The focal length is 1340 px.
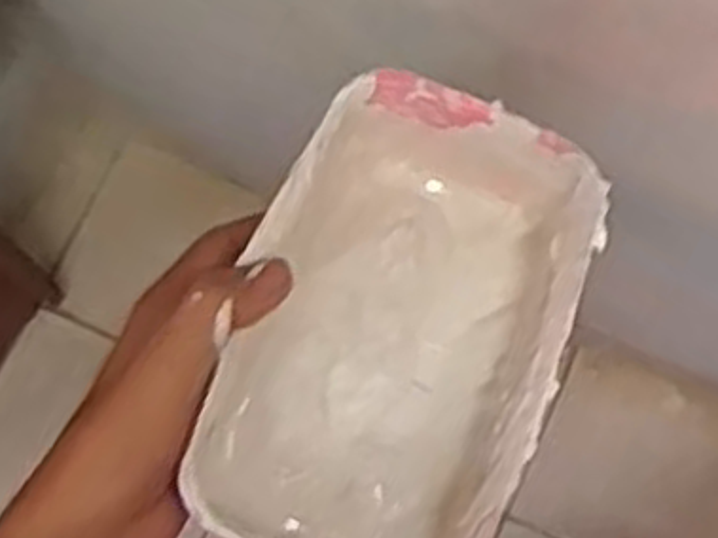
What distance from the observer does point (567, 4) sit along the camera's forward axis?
0.800 m

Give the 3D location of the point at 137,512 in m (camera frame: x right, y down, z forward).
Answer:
(-0.077, 0.084, 0.472)

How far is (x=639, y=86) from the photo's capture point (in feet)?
2.784

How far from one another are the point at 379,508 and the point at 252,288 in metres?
0.113

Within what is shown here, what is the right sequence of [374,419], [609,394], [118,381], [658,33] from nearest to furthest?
[118,381]
[374,419]
[658,33]
[609,394]

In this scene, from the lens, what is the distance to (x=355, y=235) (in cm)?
54.8

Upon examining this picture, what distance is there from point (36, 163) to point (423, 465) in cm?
108.3

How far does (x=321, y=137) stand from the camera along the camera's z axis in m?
0.497

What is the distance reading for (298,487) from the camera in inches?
20.65

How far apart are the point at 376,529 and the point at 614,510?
99.3cm

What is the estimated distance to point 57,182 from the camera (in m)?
1.566

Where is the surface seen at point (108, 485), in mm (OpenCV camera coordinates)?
(-85, 74, 465)

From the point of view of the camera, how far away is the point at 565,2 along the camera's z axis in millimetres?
798

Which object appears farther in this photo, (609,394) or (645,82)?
(609,394)

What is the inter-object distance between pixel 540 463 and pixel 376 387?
3.119 ft

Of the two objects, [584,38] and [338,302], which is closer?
[338,302]

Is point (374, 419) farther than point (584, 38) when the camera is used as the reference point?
No

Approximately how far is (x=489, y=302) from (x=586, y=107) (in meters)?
0.373

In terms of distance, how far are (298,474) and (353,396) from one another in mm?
38

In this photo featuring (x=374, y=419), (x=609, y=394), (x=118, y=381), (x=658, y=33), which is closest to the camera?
(x=118, y=381)

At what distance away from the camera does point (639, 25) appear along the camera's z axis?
2.571ft

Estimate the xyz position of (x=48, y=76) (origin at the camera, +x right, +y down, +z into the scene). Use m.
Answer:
(-0.330, -0.205, 1.456)

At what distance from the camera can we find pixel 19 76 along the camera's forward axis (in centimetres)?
142.7
